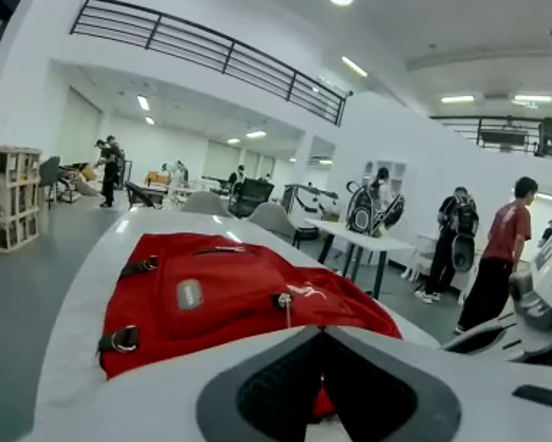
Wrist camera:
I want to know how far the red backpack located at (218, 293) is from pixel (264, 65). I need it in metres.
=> Roughly 5.022 m
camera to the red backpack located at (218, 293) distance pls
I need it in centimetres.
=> Roughly 21.1 cm
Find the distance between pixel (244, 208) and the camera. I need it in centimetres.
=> Roughly 325.1 cm
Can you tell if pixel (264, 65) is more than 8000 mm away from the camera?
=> No
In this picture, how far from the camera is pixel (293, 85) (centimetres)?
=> Roughly 440.8 cm
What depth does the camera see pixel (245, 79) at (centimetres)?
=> Roughly 407.0 cm
